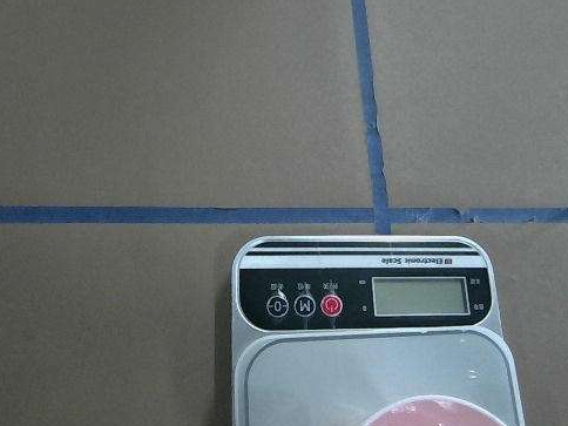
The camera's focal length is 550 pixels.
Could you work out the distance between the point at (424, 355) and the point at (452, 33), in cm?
23.2
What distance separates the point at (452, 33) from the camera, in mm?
385
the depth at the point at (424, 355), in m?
0.278
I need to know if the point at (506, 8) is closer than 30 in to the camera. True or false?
true
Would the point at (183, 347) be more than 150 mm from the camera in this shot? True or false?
true
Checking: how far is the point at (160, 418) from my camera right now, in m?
0.285
